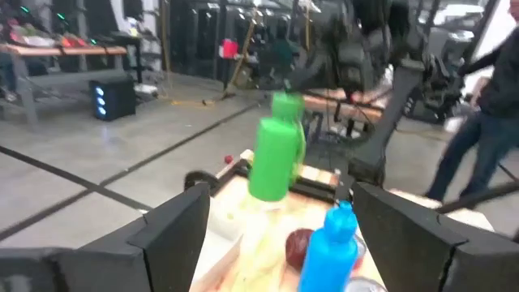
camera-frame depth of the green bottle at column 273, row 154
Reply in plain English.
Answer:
It's 0.423 m away.
